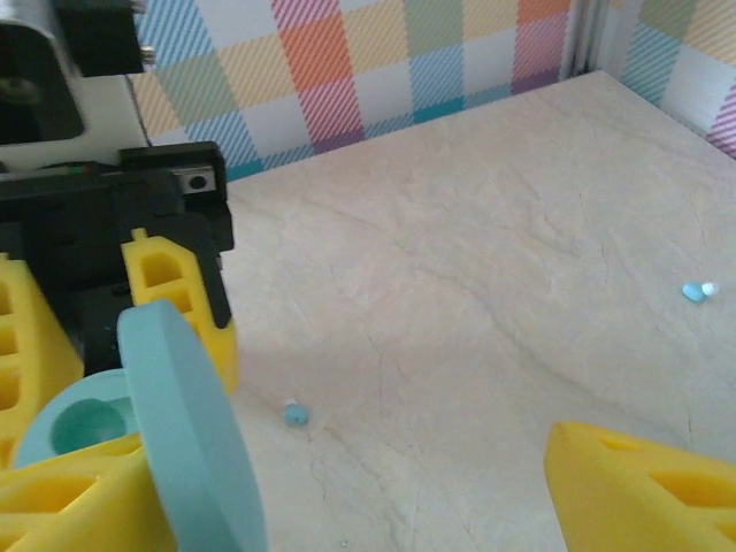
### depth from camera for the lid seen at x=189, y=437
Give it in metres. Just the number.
0.074

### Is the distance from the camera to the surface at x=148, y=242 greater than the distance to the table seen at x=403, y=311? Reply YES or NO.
NO

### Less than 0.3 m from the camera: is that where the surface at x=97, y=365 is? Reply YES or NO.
YES

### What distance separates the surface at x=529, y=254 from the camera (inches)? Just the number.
19.3

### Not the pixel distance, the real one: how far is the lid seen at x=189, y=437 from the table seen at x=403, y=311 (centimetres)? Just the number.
40.5

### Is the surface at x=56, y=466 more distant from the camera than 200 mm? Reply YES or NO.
NO

